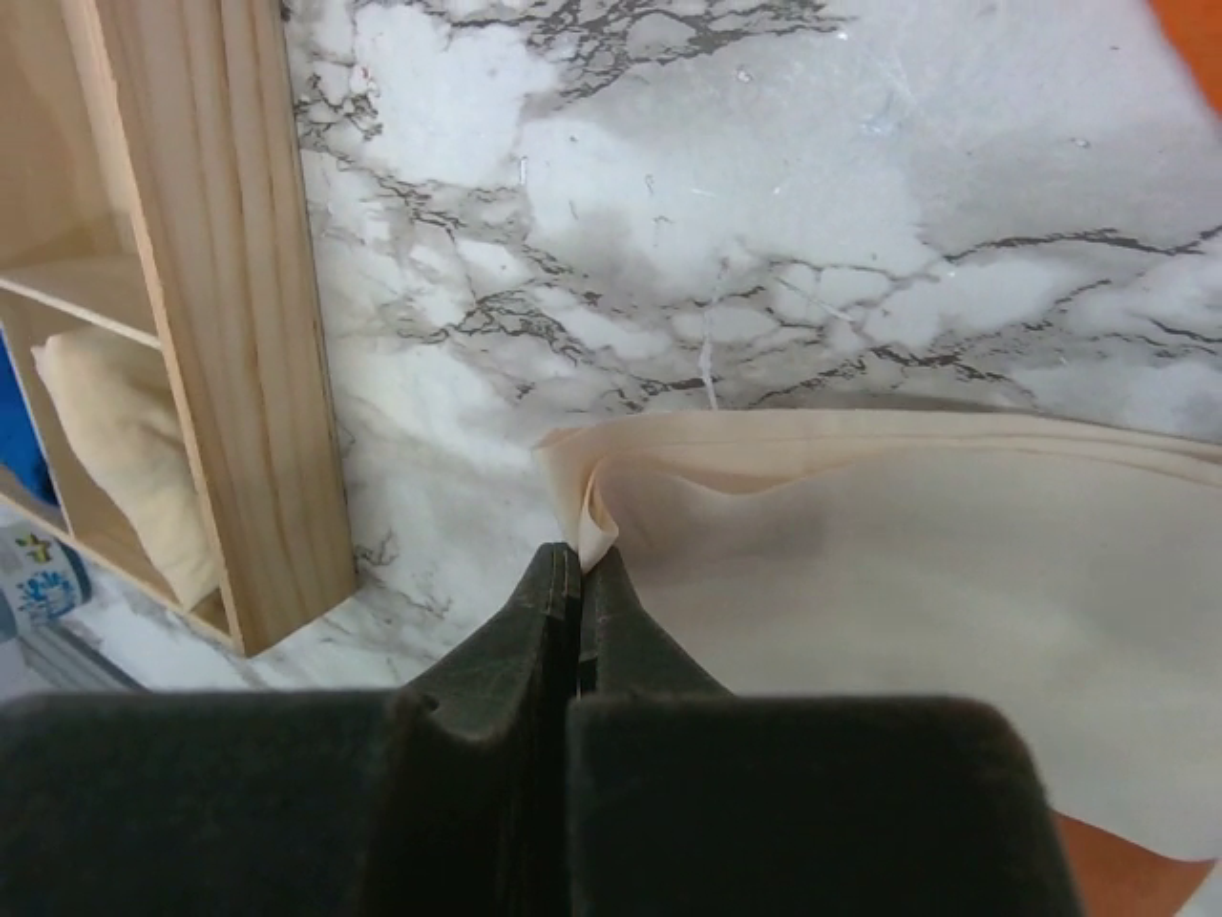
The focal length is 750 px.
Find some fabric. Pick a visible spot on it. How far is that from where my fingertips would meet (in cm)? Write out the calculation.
Where the fingertips would meet: at (587, 562), depth ~ 14.9 cm
Fabric: at (107, 383), depth ~ 23.4 cm
Forward = object depth - fingertip depth = 23.4 - 14.9 = 8.5 cm
Right of the fingertips ~ -15.5 cm
Down from the fingertips ~ -4.5 cm
Distance = sqrt(forward**2 + right**2 + down**2) = sqrt(8.5**2 + (-15.5)**2 + (-4.5)**2) = 18.2 cm
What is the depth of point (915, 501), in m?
0.152
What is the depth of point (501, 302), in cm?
19.9
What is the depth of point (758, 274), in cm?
15.8
